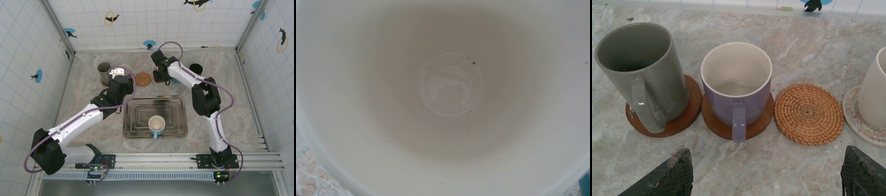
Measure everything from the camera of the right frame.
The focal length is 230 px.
The left/right displacement of the pale coaster @ [871, 135] relative to the tool tip is 0.15 m right.
Seen from the wrist camera, the purple mug @ [736, 81] is offset from the fingertips by 0.04 m left.
Along the tool axis, the pale coaster @ [871, 135] sits beyond the tool tip by 0.19 m.
